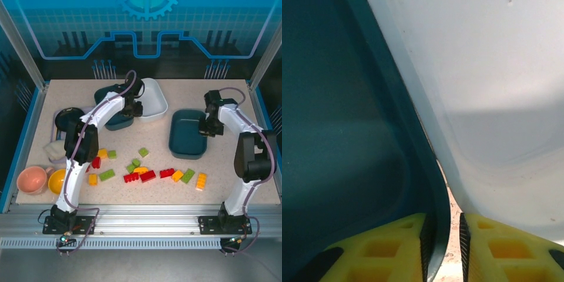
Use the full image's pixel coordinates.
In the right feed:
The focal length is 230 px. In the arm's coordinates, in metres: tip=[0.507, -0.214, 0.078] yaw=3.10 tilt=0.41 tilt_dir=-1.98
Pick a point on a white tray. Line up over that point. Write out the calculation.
White tray: at (536, 117)
Going straight down, the gripper lands at: (443, 217)
Offset right in the image ≈ 0.068 m
Offset up in the image ≈ 0.044 m
Image right, in the arm's axes = (cos(yaw), sin(yaw)) = (cos(3.10), sin(3.10)) = (-0.999, 0.042)
Image up, in the arm's axes = (-sin(yaw), cos(yaw)) = (-0.042, -0.999)
Move = offset right * image right + offset up * image up = 0.068 * (-0.999, 0.042) + 0.044 * (-0.042, -0.999) = (-0.070, -0.041) m
Goal = tip + move = (0.507, -0.214) + (-0.070, -0.041) = (0.437, -0.255) m
Length of the move = sqrt((-0.070)^2 + (-0.041)^2) = 0.081 m
Lined up already (within 0.02 m)? 0.081 >= 0.02, so no
